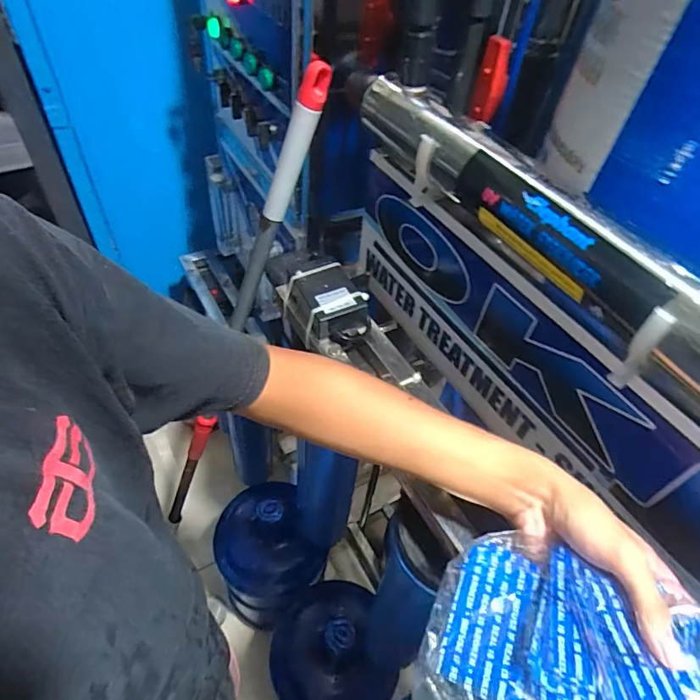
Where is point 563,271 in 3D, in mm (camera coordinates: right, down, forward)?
(150, -55, 337)

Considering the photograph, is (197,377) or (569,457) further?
(569,457)

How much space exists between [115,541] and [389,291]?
0.39 m

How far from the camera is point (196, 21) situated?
2.353ft

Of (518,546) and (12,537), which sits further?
(518,546)

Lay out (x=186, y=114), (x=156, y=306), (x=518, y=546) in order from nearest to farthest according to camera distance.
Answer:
1. (x=156, y=306)
2. (x=518, y=546)
3. (x=186, y=114)

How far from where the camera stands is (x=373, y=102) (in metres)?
0.49

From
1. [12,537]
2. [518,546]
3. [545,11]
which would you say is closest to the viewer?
[12,537]

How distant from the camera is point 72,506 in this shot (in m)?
0.27

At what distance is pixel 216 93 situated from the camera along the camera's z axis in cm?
80.1

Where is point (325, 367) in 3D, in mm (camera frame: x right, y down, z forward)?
(-20, 14, 396)

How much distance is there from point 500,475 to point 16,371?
1.035 ft

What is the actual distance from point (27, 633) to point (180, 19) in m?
0.85

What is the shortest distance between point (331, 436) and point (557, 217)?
0.24m

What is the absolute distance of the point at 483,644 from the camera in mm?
292

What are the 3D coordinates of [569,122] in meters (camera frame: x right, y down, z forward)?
(0.193, -0.201, 0.423)

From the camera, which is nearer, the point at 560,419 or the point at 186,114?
the point at 560,419

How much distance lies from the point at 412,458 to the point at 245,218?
69.5 centimetres

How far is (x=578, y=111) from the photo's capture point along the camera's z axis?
16.19 inches

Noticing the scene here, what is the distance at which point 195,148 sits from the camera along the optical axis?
0.98 m

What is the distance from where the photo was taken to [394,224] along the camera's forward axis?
525 millimetres

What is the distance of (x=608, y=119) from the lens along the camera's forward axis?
375 mm

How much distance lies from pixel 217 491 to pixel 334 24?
1.27m
